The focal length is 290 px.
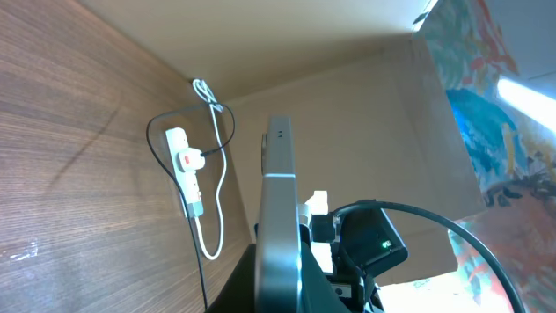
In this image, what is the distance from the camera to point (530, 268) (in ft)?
6.890

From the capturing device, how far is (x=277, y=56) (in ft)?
2.828

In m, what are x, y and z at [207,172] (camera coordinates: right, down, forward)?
(-0.196, 0.045, 0.792)

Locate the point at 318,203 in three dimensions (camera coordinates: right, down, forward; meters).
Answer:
(0.032, 0.037, 0.226)

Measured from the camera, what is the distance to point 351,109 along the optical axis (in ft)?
3.247

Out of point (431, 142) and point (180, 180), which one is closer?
point (180, 180)

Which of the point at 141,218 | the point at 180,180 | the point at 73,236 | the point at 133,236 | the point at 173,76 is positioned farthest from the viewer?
the point at 173,76

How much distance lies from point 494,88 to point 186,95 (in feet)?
8.125

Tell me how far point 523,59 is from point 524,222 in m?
1.268

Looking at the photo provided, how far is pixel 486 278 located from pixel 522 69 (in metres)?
1.656

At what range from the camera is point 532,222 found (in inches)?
83.35

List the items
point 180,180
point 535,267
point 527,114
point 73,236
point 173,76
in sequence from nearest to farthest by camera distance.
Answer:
point 73,236
point 180,180
point 173,76
point 527,114
point 535,267

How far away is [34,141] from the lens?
1.094 feet

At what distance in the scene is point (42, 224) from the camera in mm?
316

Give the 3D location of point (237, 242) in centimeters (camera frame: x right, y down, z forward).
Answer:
(-12.3, 26.4, 87.6)

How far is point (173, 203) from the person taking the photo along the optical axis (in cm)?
58.8

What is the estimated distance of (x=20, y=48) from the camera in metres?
0.350

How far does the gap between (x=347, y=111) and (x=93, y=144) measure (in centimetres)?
78.2

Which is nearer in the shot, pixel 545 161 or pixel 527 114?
pixel 527 114

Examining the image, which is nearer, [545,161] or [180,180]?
[180,180]

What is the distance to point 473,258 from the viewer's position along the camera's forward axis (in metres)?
2.241

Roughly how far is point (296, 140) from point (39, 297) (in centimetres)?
81.4

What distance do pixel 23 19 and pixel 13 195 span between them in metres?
0.234
